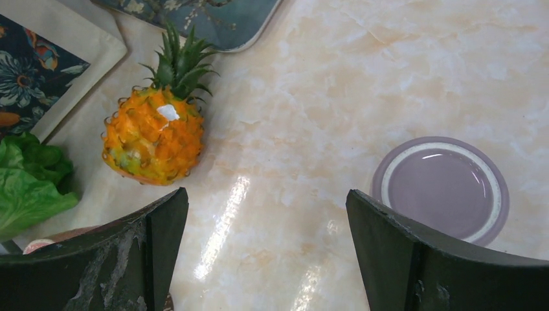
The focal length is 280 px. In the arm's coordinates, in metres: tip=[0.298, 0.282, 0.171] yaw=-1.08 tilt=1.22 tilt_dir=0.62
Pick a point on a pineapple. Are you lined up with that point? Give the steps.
Pineapple: at (151, 139)
Spot straight below the gripper: (318, 223)
Error right in the picture ≈ -0.143 m
Error up in the picture ≈ 0.075 m
Picture right, in the arm's axes = (cos(yaw), sin(yaw)) = (cos(-1.08), sin(-1.08)) = (0.471, -0.882)
Picture up, in the arm's axes = (-sin(yaw), cos(yaw)) = (0.882, 0.471)
Move = error right × picture right + error up × picture up = -0.143 × (0.471, -0.882) + 0.075 × (0.882, 0.471) = (-0.001, 0.161) m
New position = tip + move = (0.298, 0.282) + (-0.001, 0.161) = (0.297, 0.443) m
Distance to move = √((-0.001)² + 0.161²) = 0.161 m
Lined up (within 0.02 m)? 0.161 ≥ 0.02, so no
